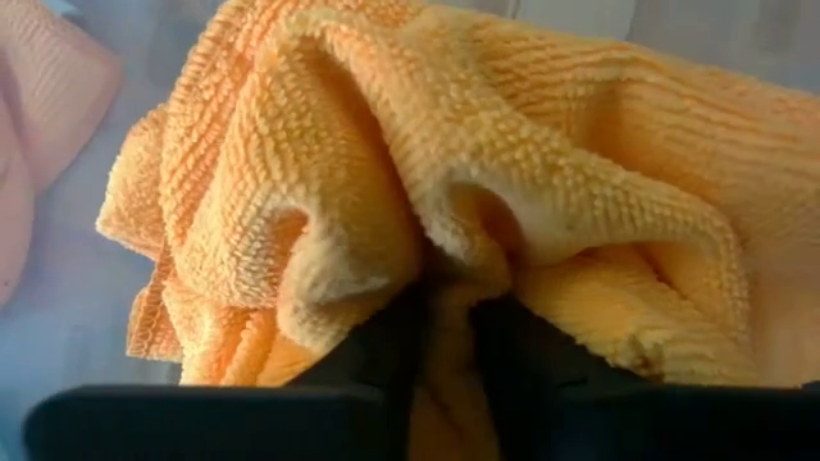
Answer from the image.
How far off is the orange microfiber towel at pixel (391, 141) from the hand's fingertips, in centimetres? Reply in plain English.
roughly 5.0 cm

